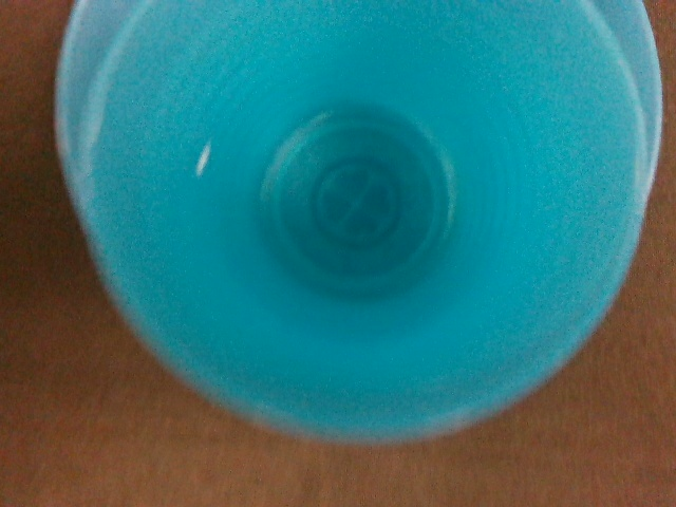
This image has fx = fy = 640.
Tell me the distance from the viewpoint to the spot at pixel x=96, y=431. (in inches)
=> about 7.1in
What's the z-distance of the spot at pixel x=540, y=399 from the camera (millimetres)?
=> about 178mm
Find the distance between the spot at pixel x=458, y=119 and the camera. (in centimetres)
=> about 17.7cm
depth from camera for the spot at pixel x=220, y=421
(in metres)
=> about 0.180m
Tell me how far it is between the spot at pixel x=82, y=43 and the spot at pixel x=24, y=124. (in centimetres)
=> about 2.8cm
